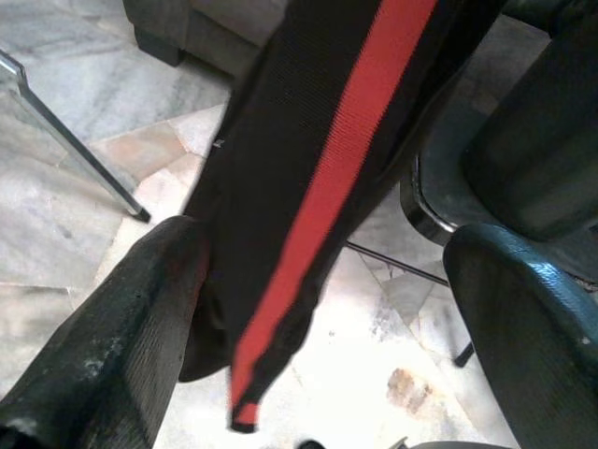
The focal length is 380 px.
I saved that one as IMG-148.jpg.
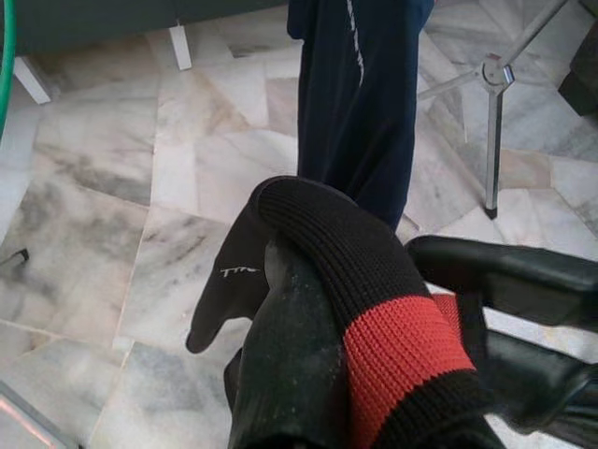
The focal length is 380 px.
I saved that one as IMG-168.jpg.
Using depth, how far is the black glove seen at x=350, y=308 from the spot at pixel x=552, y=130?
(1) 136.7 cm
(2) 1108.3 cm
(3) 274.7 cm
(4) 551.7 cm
1
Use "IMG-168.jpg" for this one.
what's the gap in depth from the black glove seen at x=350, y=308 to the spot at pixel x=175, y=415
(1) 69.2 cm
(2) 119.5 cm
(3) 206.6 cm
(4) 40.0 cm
1
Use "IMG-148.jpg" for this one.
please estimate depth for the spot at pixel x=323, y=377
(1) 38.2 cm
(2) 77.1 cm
2
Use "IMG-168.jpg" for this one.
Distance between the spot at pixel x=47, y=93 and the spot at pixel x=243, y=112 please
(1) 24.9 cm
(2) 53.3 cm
2
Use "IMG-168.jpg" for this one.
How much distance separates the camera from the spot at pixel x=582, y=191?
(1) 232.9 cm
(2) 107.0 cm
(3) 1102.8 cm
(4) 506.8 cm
2
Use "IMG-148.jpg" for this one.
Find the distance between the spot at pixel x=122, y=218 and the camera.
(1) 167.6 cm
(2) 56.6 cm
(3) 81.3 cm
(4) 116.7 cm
3
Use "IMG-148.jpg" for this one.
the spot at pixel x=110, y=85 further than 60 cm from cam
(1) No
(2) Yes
2
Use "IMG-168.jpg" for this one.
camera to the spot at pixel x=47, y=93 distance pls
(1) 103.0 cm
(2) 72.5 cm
1
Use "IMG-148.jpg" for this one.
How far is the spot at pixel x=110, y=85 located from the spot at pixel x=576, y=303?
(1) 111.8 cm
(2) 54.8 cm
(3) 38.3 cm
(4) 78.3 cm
1
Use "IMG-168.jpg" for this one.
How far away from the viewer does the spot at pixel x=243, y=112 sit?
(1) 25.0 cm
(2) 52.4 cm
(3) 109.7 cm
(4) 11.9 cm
3
